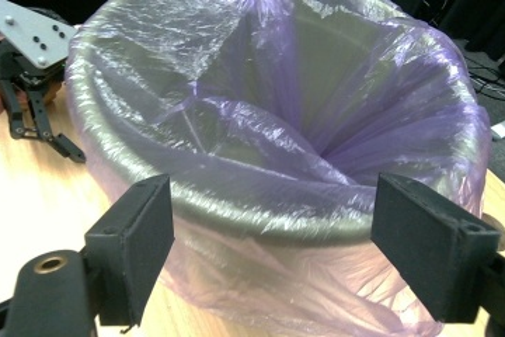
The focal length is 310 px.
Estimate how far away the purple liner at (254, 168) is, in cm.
14.1
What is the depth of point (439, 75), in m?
0.181
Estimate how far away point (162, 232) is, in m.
0.086
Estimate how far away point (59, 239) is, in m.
0.293
